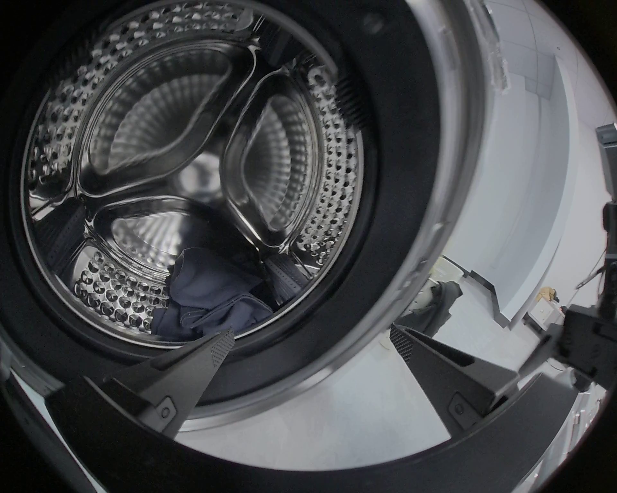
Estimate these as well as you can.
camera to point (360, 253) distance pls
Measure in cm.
15.9 cm
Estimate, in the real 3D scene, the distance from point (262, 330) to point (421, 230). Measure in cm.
20.1 cm
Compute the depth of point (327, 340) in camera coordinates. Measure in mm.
160 mm
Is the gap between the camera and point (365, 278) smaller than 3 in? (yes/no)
no
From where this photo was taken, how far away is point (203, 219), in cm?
29.2 cm
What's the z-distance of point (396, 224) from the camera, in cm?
11.8 cm
